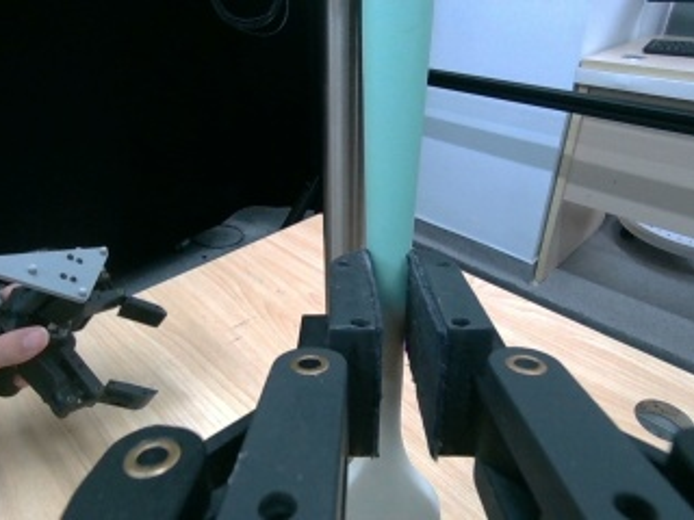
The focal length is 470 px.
### Camera-to-point x=510, y=235 range? Tell me briefly.
About 165 cm.

### Need depth of point x=610, y=295 from the camera. Tell me briefly.
Close to 156 cm.

### As seen in the photo, which lies farther from the camera: point x=70, y=360 or point x=669, y=334? Answer in a sentence.
I think point x=669, y=334.

### What's the z-distance of point x=293, y=40 from the camera? Tell me briefly.
Around 166 cm.

### Given point x=597, y=187 and point x=46, y=486, return the one farther from the camera. Answer in a sentence.
Point x=597, y=187 is further.

### Determine the distance from point x=293, y=40 to point x=46, y=486. Tell me briefly.
Approximately 160 cm.

